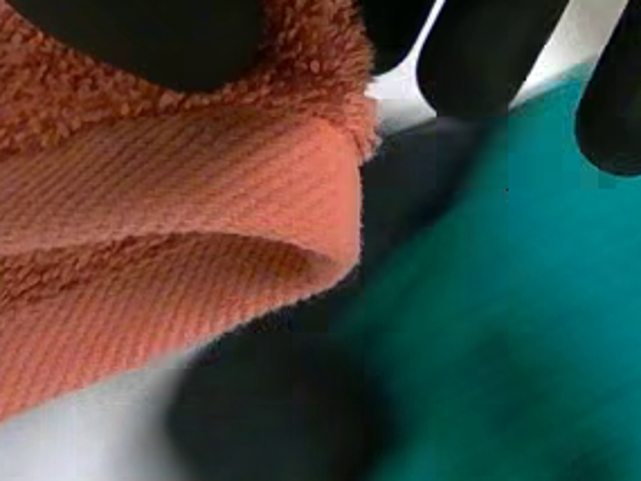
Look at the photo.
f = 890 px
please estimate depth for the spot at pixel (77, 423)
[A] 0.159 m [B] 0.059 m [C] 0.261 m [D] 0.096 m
C
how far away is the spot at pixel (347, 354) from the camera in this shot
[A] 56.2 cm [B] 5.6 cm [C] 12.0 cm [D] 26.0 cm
D
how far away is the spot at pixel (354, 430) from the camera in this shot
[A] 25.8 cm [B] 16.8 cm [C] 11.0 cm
A
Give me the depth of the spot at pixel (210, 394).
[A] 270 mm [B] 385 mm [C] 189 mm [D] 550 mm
A
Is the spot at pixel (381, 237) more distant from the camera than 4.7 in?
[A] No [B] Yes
B
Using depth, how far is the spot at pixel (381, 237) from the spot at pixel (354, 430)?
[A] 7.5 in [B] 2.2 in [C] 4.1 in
B
